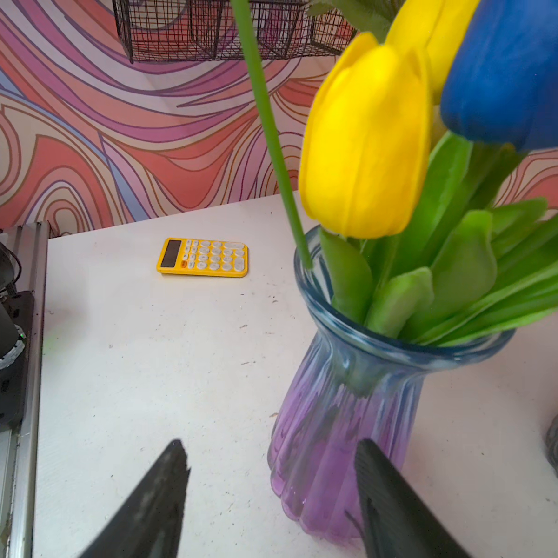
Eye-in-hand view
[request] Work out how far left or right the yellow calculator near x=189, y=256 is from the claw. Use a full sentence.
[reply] The sideways correction needed to align the end effector with the yellow calculator near x=189, y=256 is 133 millimetres to the left.
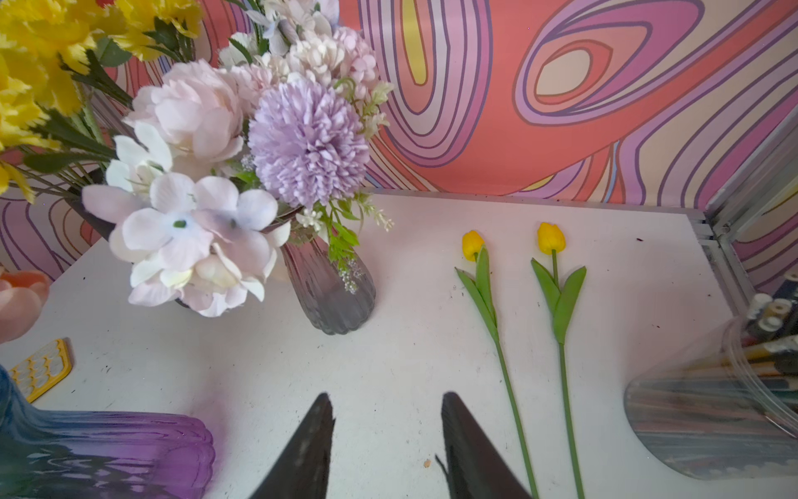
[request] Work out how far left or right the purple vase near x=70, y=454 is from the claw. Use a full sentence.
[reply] The sideways correction needed to align the end effector with the purple vase near x=70, y=454 is 247 millimetres to the left.
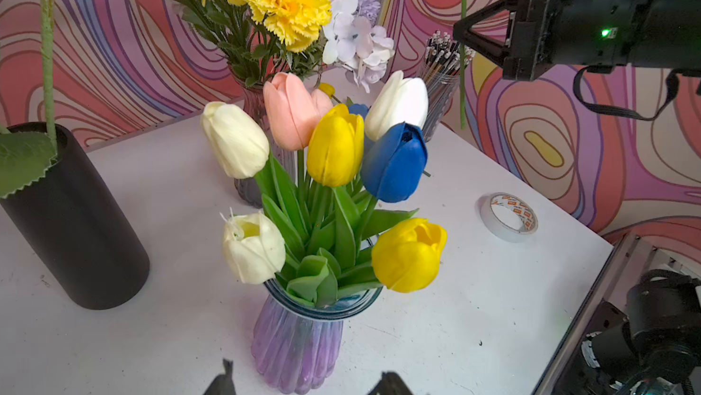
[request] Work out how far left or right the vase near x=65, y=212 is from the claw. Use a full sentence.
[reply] The sideways correction needed to align the end effector with the vase near x=65, y=212 is 220 millimetres to the left.
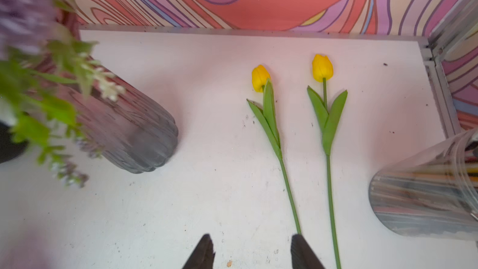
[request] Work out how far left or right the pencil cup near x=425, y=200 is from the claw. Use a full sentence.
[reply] The sideways correction needed to align the end effector with the pencil cup near x=425, y=200 is 168 millimetres to the right.
